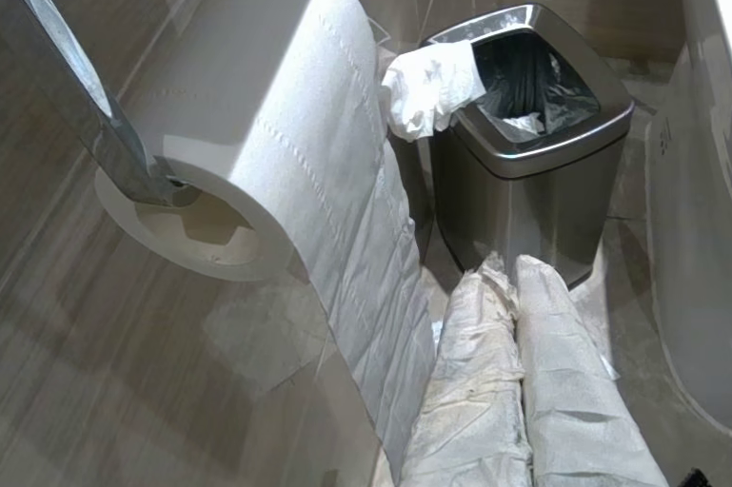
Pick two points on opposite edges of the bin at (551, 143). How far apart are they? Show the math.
True span ≈ 21.8 cm
Opposite edges: (430, 150), (622, 140)
Apparent span = √((622 - 430)² + (150 - 140)²) = 192 px
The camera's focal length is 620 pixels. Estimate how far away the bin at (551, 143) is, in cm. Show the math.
Distance = focal length · true span / apparent span = 620 · 21.8 / 192 = 70.4 cm
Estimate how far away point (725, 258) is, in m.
0.61
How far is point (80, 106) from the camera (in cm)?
14.2
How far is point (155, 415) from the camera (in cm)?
31.5
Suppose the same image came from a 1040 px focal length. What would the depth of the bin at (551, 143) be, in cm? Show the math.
Distance = focal length · true span / apparent span = 1040 · 21.8 / 192 = 118.1 cm
